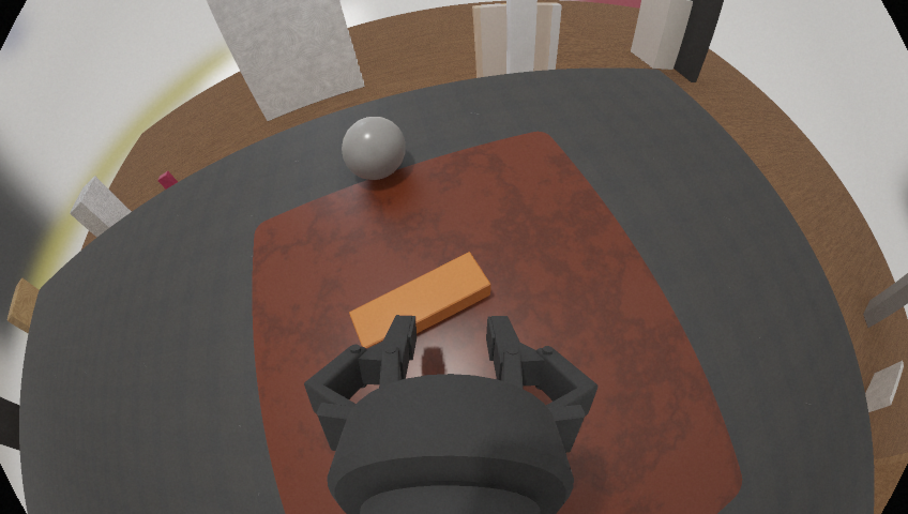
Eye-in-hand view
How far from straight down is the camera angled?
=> 30 degrees
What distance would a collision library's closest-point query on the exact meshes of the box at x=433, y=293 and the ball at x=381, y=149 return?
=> 4.0 inches
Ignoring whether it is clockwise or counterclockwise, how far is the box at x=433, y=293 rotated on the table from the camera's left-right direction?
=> 28 degrees
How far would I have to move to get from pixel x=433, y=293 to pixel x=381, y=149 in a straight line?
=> 4.9 inches
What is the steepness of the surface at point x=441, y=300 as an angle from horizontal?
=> 0 degrees
